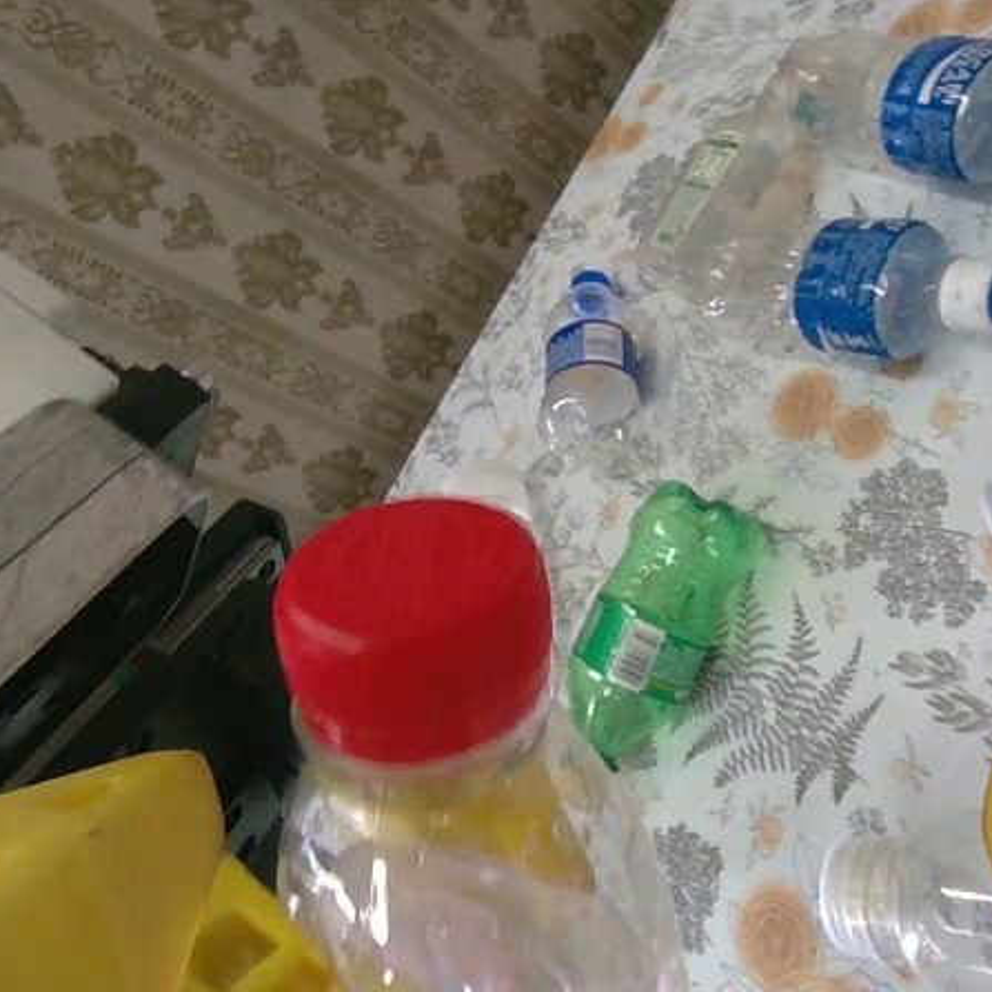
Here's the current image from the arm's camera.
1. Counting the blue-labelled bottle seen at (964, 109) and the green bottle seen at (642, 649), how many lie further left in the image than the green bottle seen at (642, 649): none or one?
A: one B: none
B
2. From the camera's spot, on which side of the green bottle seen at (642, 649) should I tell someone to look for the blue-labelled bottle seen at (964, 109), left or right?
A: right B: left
A
